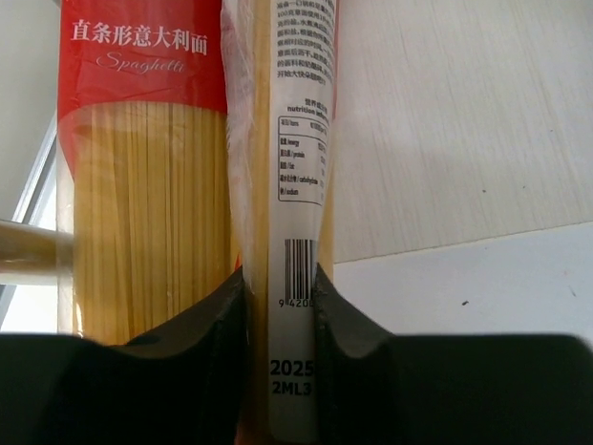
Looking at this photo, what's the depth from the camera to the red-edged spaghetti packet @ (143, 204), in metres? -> 0.16 metres
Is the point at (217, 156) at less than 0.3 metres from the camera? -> yes
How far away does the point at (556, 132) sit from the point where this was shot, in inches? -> 7 inches
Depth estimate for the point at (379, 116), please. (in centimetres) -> 19 centimetres
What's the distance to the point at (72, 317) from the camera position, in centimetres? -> 14 centimetres
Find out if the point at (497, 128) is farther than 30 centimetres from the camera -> no
